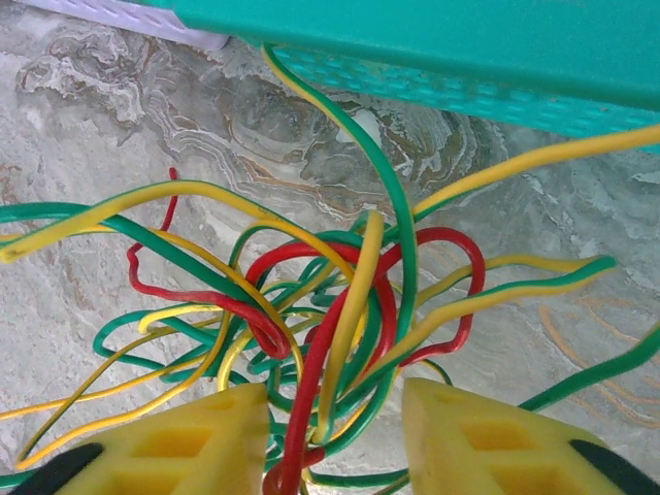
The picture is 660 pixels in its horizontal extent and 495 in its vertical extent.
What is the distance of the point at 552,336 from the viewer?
150 mm

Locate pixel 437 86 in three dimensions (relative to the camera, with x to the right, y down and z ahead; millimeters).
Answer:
(36, -54, 135)

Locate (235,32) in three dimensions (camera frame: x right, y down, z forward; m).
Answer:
(-0.021, -0.046, 0.086)

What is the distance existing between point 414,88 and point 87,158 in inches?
7.25

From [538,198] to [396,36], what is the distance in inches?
4.49

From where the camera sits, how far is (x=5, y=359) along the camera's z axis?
217 mm

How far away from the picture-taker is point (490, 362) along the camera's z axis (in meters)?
0.154

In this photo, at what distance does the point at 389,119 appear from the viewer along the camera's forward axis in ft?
0.591

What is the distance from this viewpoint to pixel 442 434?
6.6 cm

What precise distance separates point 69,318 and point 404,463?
0.181 metres

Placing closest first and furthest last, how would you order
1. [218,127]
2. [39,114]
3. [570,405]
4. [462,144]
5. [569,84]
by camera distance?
1. [569,84]
2. [570,405]
3. [462,144]
4. [218,127]
5. [39,114]

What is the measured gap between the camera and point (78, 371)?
20.3cm

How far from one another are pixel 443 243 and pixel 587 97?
10.3 cm

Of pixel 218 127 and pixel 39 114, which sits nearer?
pixel 218 127

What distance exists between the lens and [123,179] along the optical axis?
215 mm

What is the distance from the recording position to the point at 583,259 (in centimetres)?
14.7

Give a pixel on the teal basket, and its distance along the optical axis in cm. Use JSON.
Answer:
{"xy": [432, 41], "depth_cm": 6.9}

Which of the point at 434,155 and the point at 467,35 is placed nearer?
the point at 467,35
